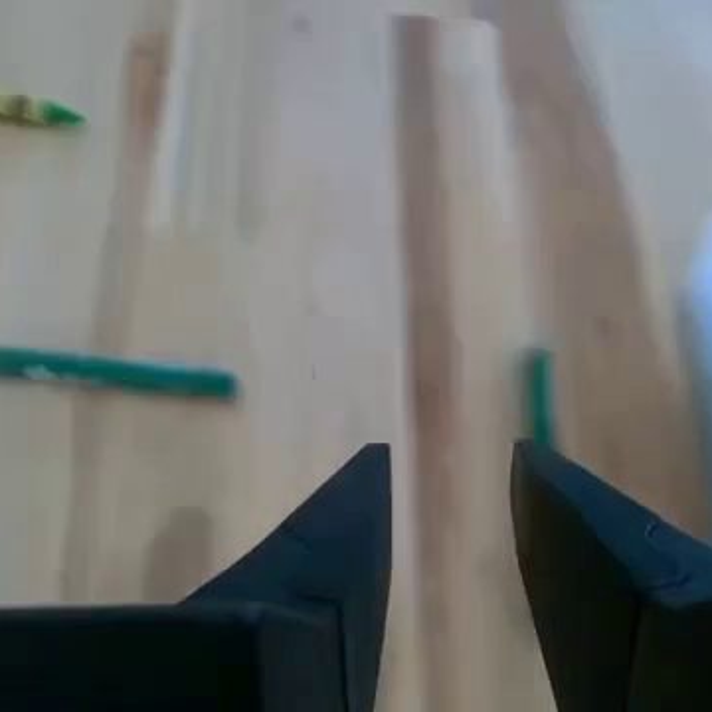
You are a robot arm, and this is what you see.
The dark green pen at 30,364 closer than 0.09m to the fingertips? Return JSON. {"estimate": false}
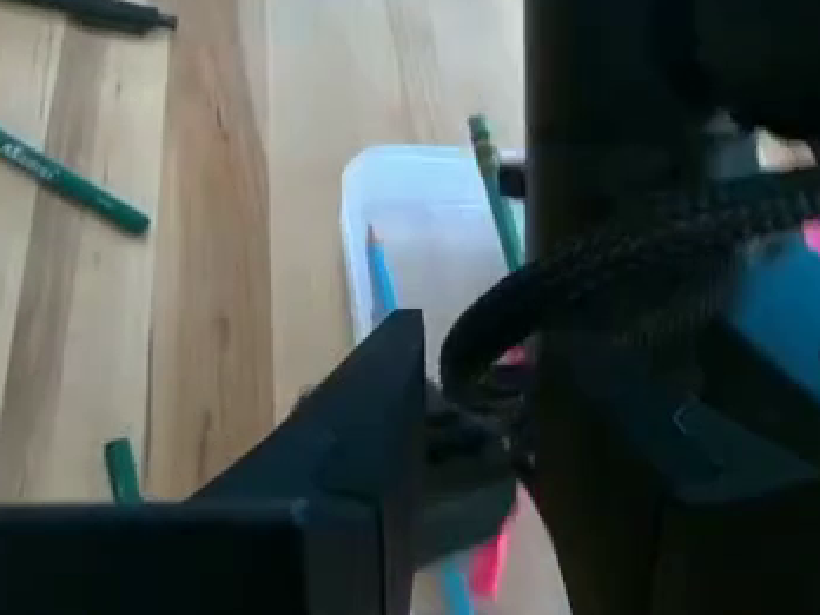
The blue pencil at 455,580 closer than 0.1m to the fingertips? Return JSON. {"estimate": false}
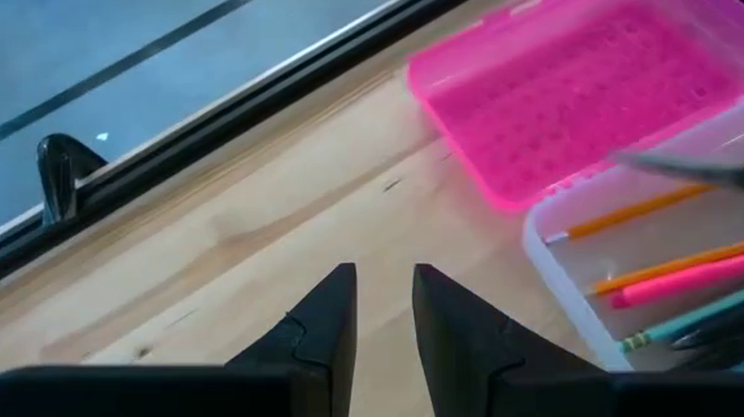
The thin orange pencil at 718,254 closer than 0.13m to the fingertips? Return JSON. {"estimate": false}
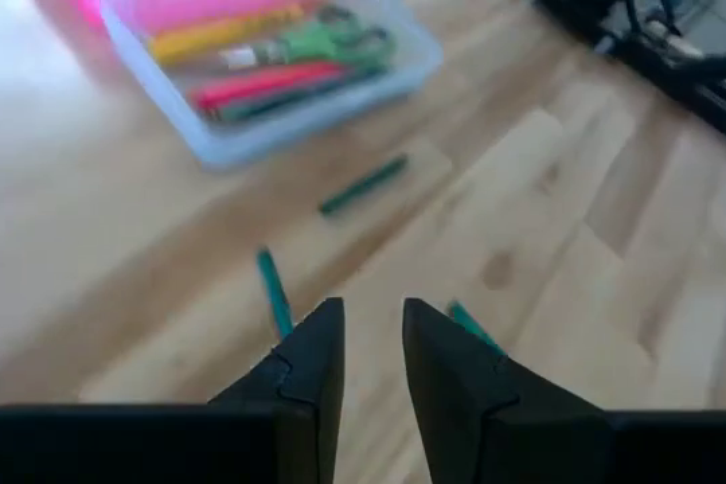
The green-handled scissors at 334,39 closer than 0.6m to the fingertips? Return JSON. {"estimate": true}
